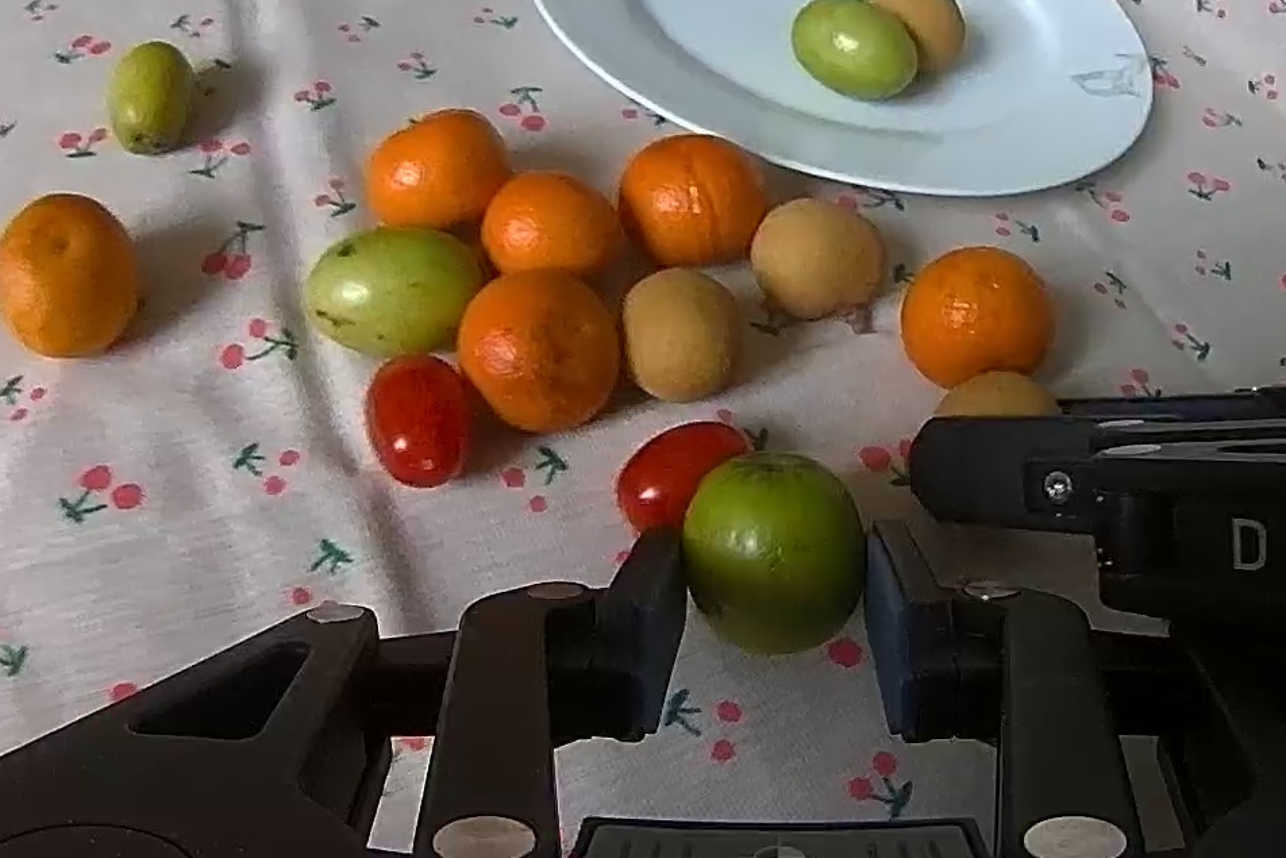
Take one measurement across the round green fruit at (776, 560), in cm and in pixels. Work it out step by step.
Actual span: about 3.1 cm
Edges: (760, 450), (790, 655)
Apparent span = sqrt((790 - 760)^2 + (655 - 450)^2) = 207 px
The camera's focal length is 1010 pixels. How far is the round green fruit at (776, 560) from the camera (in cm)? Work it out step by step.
Distance from the camera = focal length * actual span / apparent span = 1010 * 3.1 / 207 = 15.1 cm
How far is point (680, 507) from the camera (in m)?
0.177
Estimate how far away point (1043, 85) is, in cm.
31.0
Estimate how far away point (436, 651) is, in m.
0.095
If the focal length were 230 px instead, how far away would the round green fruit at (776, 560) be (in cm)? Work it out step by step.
Distance from the camera = focal length * actual span / apparent span = 230 * 3.1 / 207 = 3.4 cm
